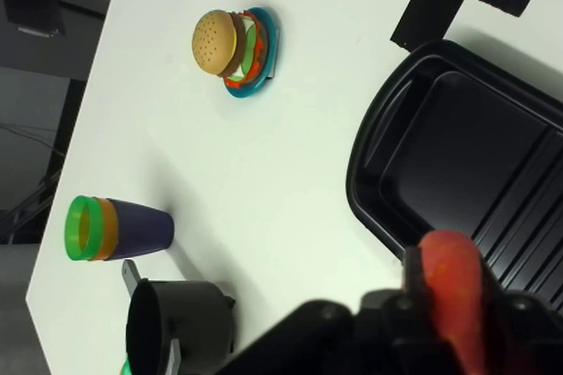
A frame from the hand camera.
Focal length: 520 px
The real width of the toy burger is roughly 0.089 metres.
Relative to the camera, the toy burger sits at a depth of 0.544 metres.
The estimated distance from the toy burger at (x=235, y=36) to the black tray at (x=481, y=162) is 0.303 metres.
